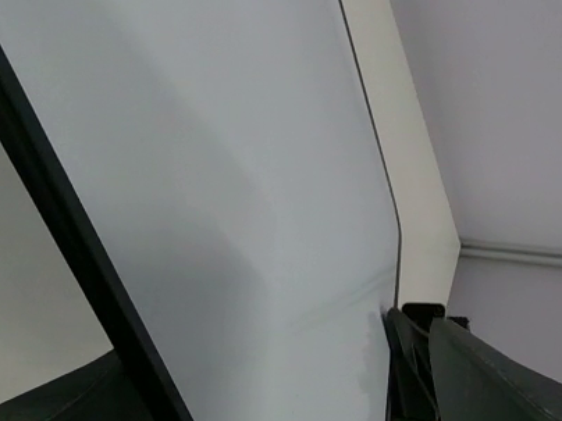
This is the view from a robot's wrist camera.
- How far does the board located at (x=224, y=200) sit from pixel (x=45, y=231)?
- 14.0 cm
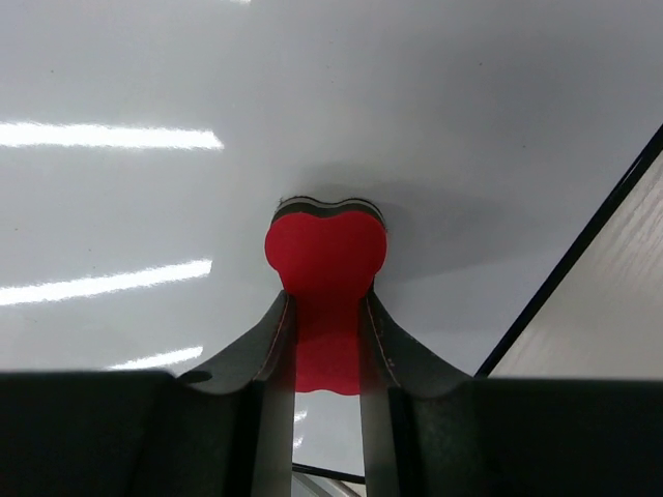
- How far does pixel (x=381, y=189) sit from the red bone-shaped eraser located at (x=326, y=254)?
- 3.8 cm
